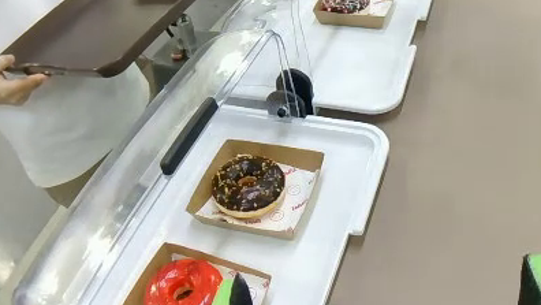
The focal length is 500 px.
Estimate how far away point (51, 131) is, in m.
0.712
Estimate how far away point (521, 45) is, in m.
0.911
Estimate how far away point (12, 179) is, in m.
1.803
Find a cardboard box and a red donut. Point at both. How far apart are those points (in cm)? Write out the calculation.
Cardboard box: pixel (302, 159), depth ≈ 64.4 cm
Red donut: pixel (181, 293), depth ≈ 49.0 cm
Difference across the image ≈ 18.2 cm
Depth difference = 64.4 - 49.0 = 15.4 cm
Straight-line distance = sqrt(difference across the image^2 + depth difference^2) = sqrt(18.2^2 + 15.4^2) = 23.8 cm
